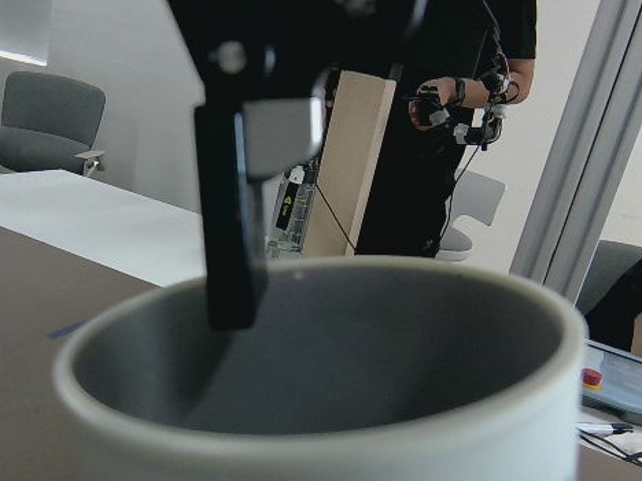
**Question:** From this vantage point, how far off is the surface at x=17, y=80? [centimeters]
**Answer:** 259.1 cm.

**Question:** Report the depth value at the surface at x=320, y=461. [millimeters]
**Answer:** 67 mm.

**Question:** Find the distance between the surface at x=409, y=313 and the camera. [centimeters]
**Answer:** 13.7 cm.

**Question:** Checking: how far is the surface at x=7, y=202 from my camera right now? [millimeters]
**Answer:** 1273 mm.

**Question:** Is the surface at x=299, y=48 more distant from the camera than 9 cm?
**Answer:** Yes.

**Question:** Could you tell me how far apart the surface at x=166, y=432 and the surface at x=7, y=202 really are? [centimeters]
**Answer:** 135.9 cm.

